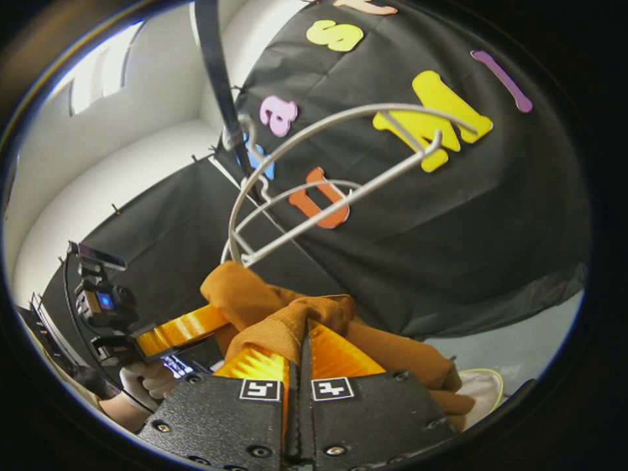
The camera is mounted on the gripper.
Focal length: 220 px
**Could you estimate how far pixel (324, 279) is from the camera?**
roughly 141.3 centimetres

**What distance separates pixel (186, 123) from the camera?**
roughly 165.5 centimetres

**Please tell me the depth of pixel (290, 178) as seen from the camera.**
roughly 109.7 centimetres

**What's the straight distance from pixel (290, 178) over to pixel (186, 123)?**
roughly 170.7 centimetres

**How far from the camera would you say pixel (163, 167) is?**
roughly 149.2 centimetres

**the depth at pixel (286, 92)?**
roughly 72.4 centimetres

**What's the camera depth reading for pixel (366, 377)?**
roughly 6.1 centimetres

